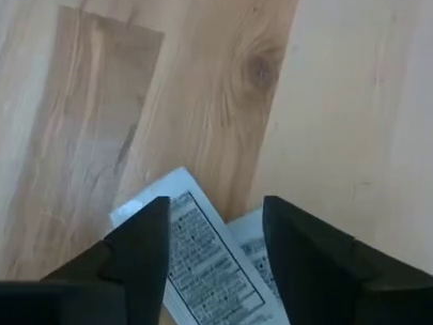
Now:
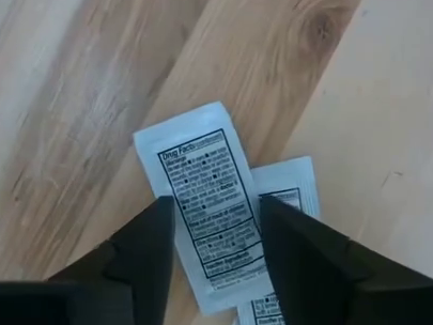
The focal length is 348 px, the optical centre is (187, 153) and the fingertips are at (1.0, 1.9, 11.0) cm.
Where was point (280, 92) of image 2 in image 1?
[236, 134]
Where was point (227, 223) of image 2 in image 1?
[215, 280]
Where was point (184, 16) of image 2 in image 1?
[136, 86]
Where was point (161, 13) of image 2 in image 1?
[116, 88]
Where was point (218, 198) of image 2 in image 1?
[202, 257]
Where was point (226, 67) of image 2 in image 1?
[182, 124]
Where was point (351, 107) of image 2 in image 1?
[303, 132]
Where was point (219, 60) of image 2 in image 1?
[175, 118]
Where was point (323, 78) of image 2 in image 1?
[272, 112]
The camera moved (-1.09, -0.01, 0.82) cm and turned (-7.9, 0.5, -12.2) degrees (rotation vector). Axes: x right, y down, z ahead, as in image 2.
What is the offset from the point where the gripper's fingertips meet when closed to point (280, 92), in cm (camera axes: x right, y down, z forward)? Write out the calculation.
In image 1: (236, 134)
Lens distortion: small
With the camera's turn undone = (236, 134) rotated by (7.9, -0.5, 12.2) degrees = (242, 96)
Disparity in x = 242 - 280 = -38 px
Pixels from centre = 242 - 187 = 55 px
Depth = (focal length * move right - pixels from centre * move ahead) / disparity = (348 * (-1.09) - 55 * 0.82) / (-38) = (-379.32 - 45.1) / (-38) = -424.42 / (-38) = 11.2 cm
Right of the camera = (x - centre x) * depth / focal length = (280 - 187) * 11.2 / 348 = 3.0 cm
Down from the camera = (y - centre y) * depth / focal length = (92 - 153) * 11.2 / 348 = -2.0 cm
From the fingertips = (right, down, depth) - fingertips = (3.0, -2.0, 11.2) - (1.0, 1.9, 11.0) = (2.0, -3.9, 0.2) cm
Is that point where the fingertips would close? no
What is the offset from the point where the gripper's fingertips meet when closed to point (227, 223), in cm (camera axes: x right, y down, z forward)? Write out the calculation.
In image 1: (215, 280)
Lens distortion: small
With the camera's turn undone = (215, 280) rotated by (7.9, -0.5, 12.2) degrees = (190, 231)
Disparity in x = 190 - 227 = -37 px
Pixels from centre = 190 - 187 = 3 px
Depth = (focal length * move right - pixels from centre * move ahead) / disparity = (348 * (-1.09) - 3 * 0.82) / (-37) = (-379.32 - 2.46) / (-37) = -381.78 / (-37) = 10.3 cm
Right of the camera = (x - centre x) * depth / focal length = (227 - 187) * 10.3 / 348 = 1.2 cm
Down from the camera = (y - centre y) * depth / focal length = (223 - 153) * 10.3 / 348 = 2.1 cm
From the fingertips = (right, down, depth) - fingertips = (1.2, 2.1, 10.3) - (1.0, 1.9, 11.0) = (0.2, 0.2, -0.7) cm
Is that point where the fingertips would close? yes
